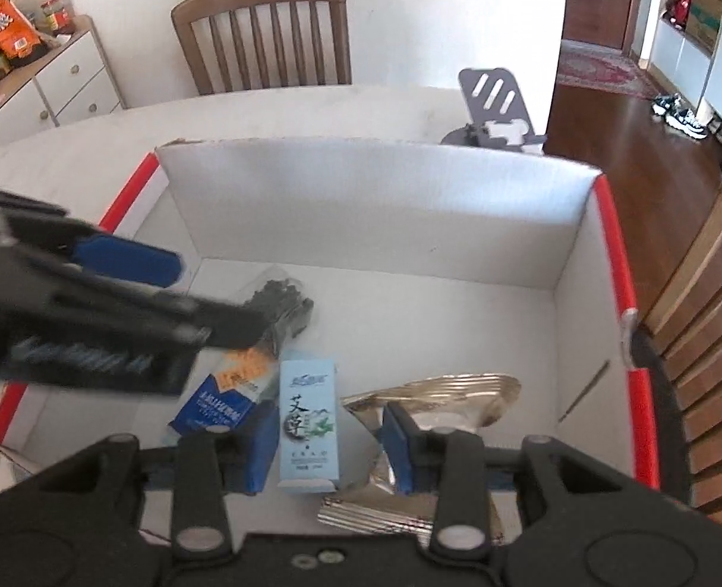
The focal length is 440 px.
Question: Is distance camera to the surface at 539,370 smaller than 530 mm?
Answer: yep

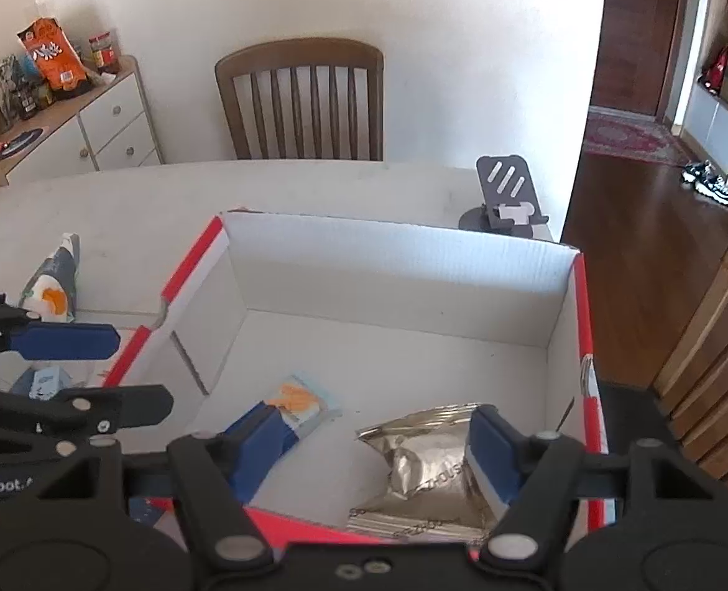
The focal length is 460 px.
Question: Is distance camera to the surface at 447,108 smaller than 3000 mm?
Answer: yep

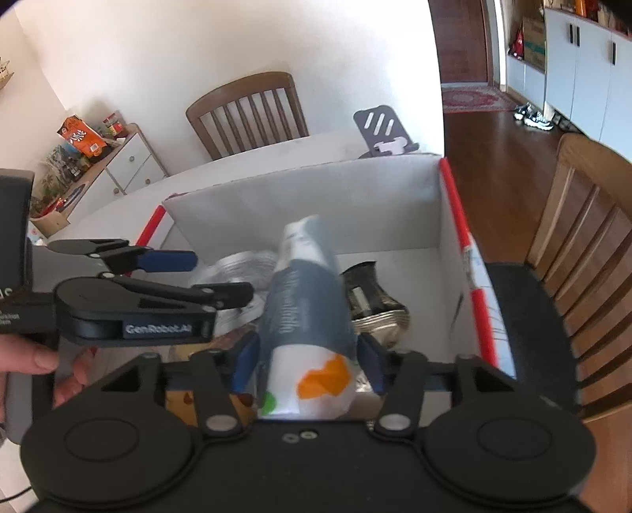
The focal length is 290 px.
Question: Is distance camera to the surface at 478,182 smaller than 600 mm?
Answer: nope

